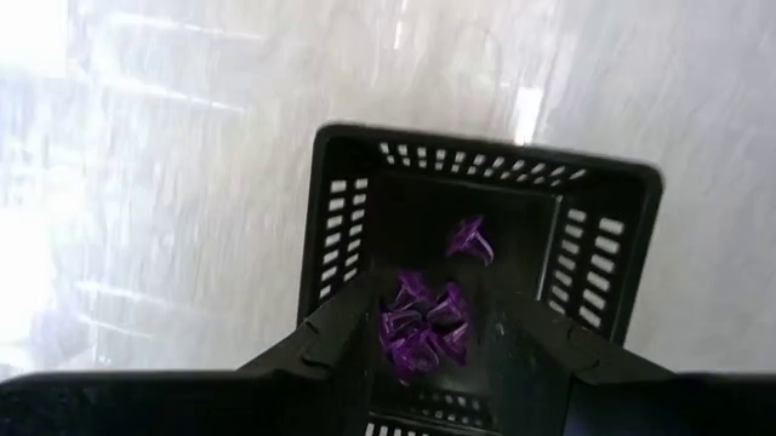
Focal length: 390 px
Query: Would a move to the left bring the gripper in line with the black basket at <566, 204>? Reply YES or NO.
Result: NO.
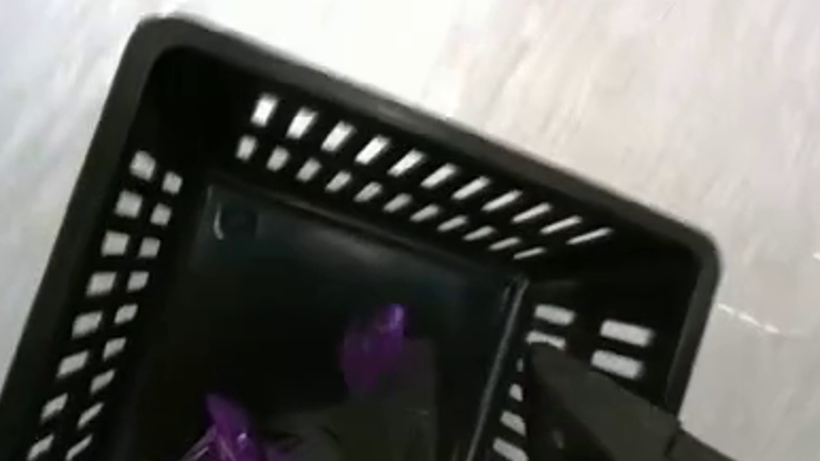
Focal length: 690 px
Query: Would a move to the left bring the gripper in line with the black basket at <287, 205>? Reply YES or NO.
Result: YES.
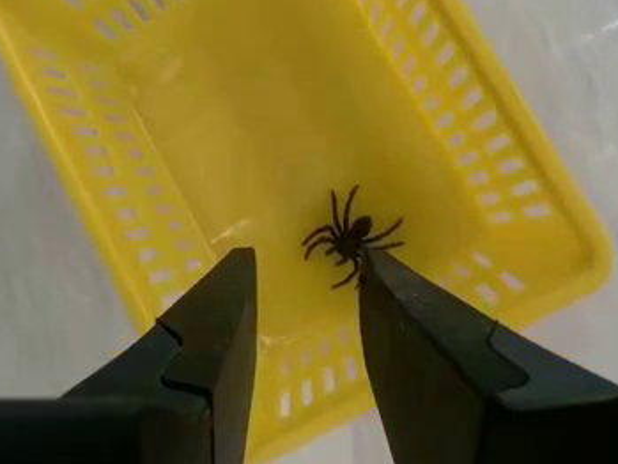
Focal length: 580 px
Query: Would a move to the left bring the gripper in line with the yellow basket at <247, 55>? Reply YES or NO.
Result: YES.
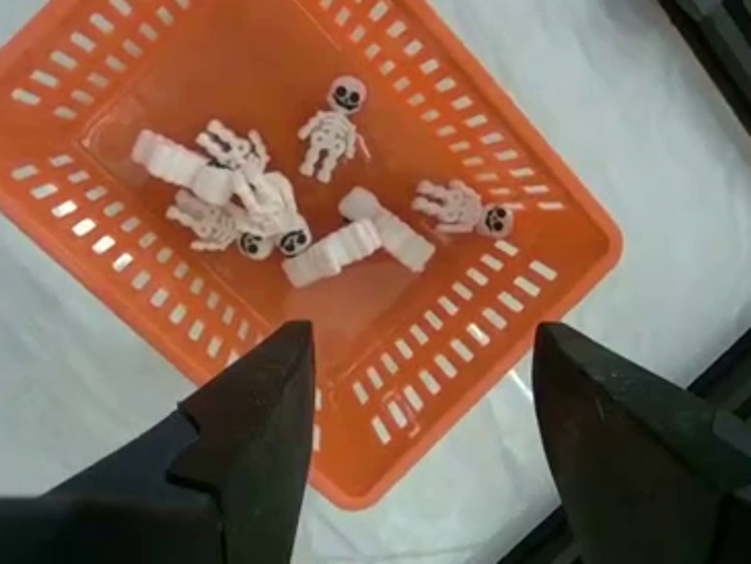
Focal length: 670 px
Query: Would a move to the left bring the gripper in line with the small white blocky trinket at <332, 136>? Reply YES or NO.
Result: YES.
